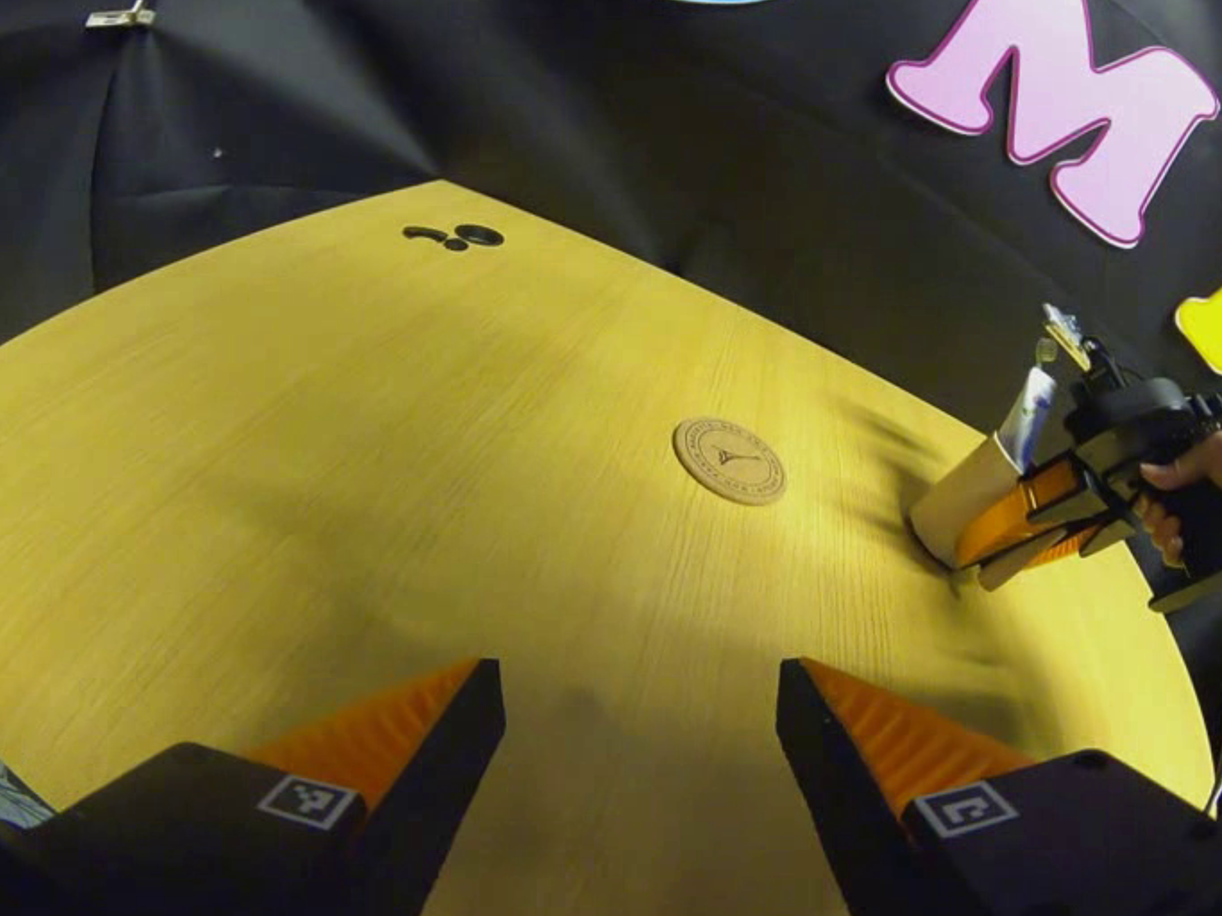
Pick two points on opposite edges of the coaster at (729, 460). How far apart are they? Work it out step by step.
Actual size ~ 9.2 cm
Edges: (677, 427), (782, 493)
Size in the image = sqrt((782 - 677)**2 + (493 - 427)**2) = 124 px
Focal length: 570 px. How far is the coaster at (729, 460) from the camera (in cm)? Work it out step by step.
Depth = focal length * actual size / size in the image = 570 * 9.2 / 124 = 42.3 cm
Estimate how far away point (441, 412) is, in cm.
31.9
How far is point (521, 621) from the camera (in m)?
0.228
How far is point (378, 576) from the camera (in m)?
0.214
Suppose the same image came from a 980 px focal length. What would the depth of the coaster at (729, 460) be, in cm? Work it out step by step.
Depth = focal length * actual size / size in the image = 980 * 9.2 / 124 = 72.7 cm
